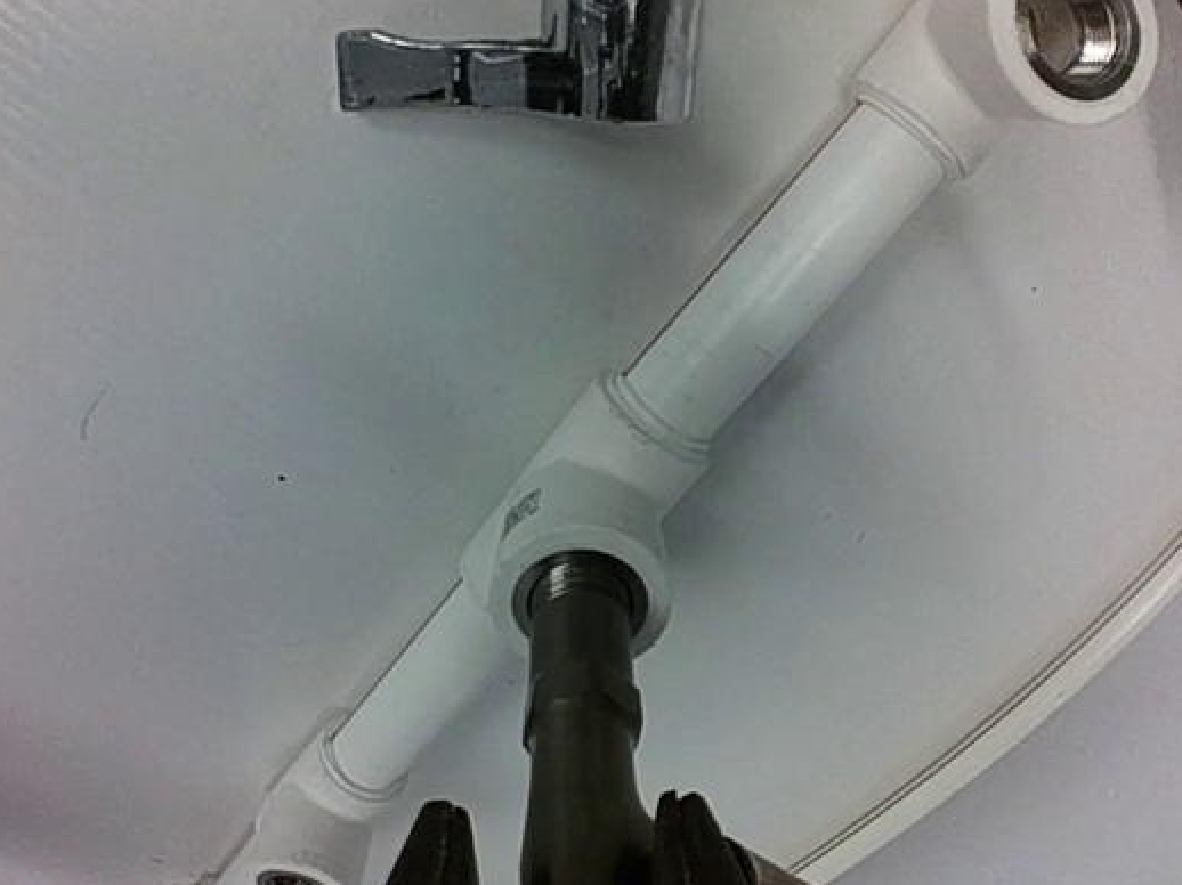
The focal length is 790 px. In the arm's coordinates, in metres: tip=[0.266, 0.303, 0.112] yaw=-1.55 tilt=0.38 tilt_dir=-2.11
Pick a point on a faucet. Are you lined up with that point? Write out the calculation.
Faucet: at (612, 55)
Where the gripper would land: (610, 828)
Error right in the image ~ 0.034 m
Error up in the image ~ 0.073 m
Image right, in the arm's axes = (cos(yaw), sin(yaw)) = (cos(-1.55), sin(-1.55)) = (0.021, -1.000)
Image up, in the arm's axes = (-sin(yaw), cos(yaw)) = (1.000, 0.021)
Move = error right * image right + error up * image up = 0.034 * (0.021, -1.000) + 0.073 * (1.000, 0.021) = (0.074, -0.032) m
Goal = tip + move = (0.266, 0.303) + (0.074, -0.032) = (0.340, 0.271) m
Distance to move = sqrt(0.074**2 + (-0.032)**2) = 0.081 m
Lined up (within 0.02 m)? 0.081 >= 0.02, so no
